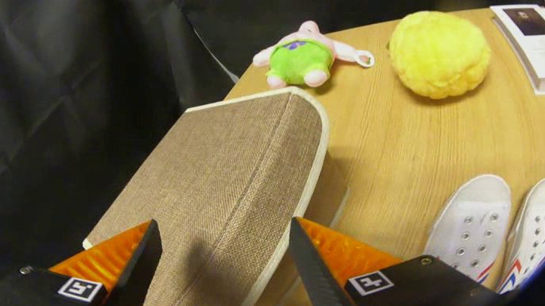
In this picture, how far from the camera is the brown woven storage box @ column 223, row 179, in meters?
Roughly 0.198 m
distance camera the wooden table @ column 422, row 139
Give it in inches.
Roughly 13.2 in
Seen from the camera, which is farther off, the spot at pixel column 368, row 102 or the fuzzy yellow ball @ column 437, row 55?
The spot at pixel column 368, row 102
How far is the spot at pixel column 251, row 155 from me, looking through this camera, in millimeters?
Roughly 199 mm
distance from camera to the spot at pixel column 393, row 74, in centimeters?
Roughly 44.3 cm
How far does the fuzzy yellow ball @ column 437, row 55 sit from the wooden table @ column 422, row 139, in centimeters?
Roughly 13.6 cm
